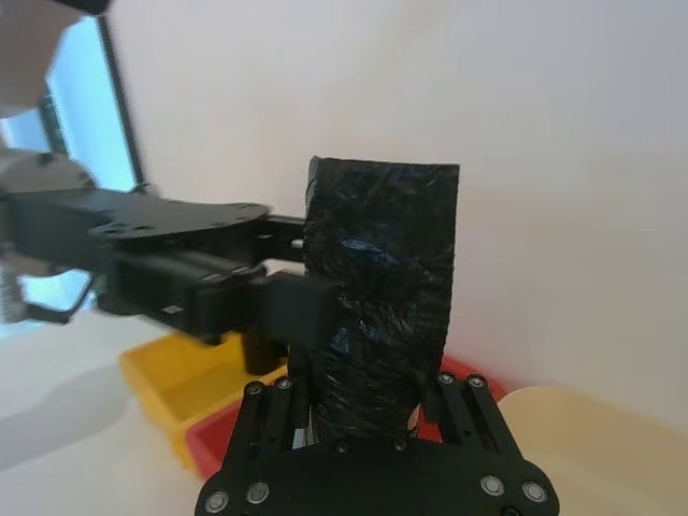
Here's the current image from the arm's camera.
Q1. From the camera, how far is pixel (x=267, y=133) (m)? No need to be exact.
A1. Roughly 0.57 m.

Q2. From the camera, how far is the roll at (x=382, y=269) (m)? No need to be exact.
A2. Roughly 0.13 m.

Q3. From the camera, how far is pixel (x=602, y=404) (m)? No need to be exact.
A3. Roughly 0.35 m.

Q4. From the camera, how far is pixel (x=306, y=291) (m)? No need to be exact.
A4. Roughly 0.13 m.

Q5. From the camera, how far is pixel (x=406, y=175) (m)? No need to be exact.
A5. Roughly 0.12 m.

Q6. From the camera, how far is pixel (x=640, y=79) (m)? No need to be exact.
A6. Roughly 0.27 m.

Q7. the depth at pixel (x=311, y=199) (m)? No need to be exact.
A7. I'd estimate 0.14 m.

